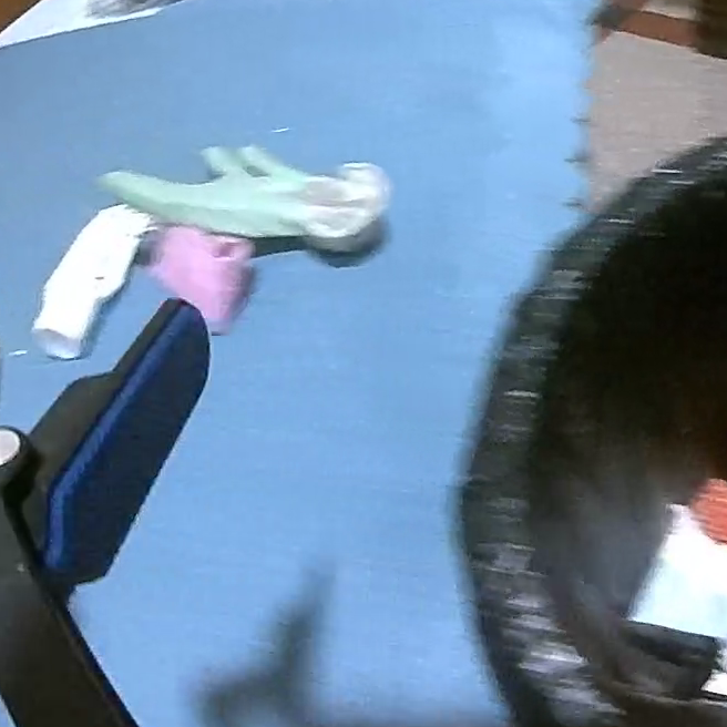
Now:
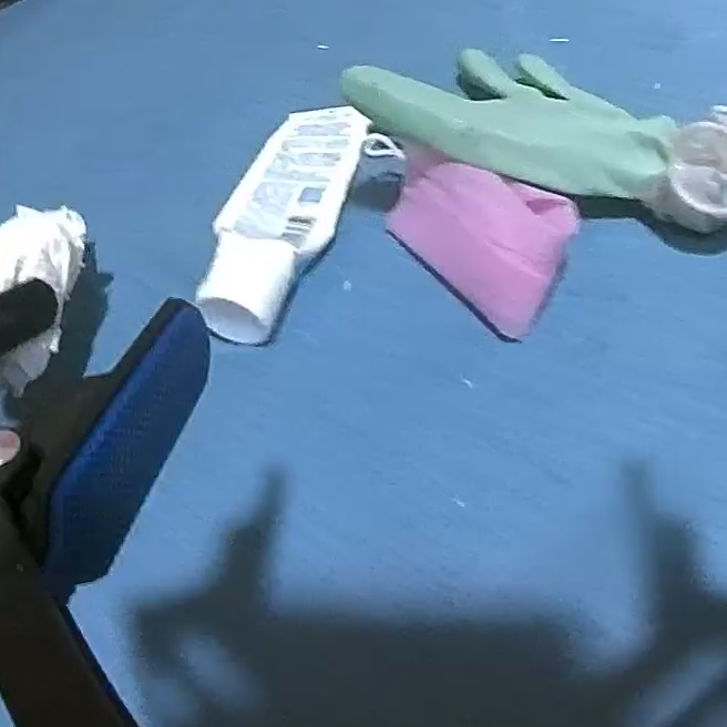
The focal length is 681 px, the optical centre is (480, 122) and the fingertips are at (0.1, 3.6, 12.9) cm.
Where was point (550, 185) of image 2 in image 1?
[237, 233]
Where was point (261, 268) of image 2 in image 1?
[75, 310]
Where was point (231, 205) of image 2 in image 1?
[55, 274]
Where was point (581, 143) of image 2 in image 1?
[263, 203]
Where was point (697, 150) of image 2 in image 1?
[313, 196]
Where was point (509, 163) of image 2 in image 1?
[208, 222]
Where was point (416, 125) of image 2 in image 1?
[147, 206]
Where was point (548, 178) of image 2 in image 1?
[235, 229]
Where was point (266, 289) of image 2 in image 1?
[79, 323]
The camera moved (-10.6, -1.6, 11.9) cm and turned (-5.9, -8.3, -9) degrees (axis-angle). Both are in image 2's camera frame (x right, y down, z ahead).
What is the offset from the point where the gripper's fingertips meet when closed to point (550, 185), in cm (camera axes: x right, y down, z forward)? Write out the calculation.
Match in image 1: (237, 233)
Lens distortion: too large to triangulate
Estimated depth ≈ 23.3 cm
Right of the camera = (x - centre x) · depth / focal length = (550 - 480) · 23.3 / 681 = 2.4 cm
Down from the camera = (y - centre y) · depth / focal length = (185 - 122) · 23.3 / 681 = 2.2 cm
Offset = (right, down, depth) - fingertips = (2.4, 2.2, 23.3) - (0.1, 3.6, 12.9) = (2.3, -1.4, 10.4) cm
If I closed now, would that point be between the fingertips? no
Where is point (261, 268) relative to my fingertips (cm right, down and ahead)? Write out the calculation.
Match in image 1: (75, 310)
Lens distortion: too large to triangulate
Estimated depth ≈ 21.8 cm
Right of the camera ≈ -7.4 cm
Down from the camera ≈ 4.9 cm
Offset = (right, down, depth) - fingertips = (-7.4, 4.9, 21.8) - (0.1, 3.6, 12.9) = (-7.5, 1.3, 8.9) cm
If I closed now, would that point be between the fingertips? no
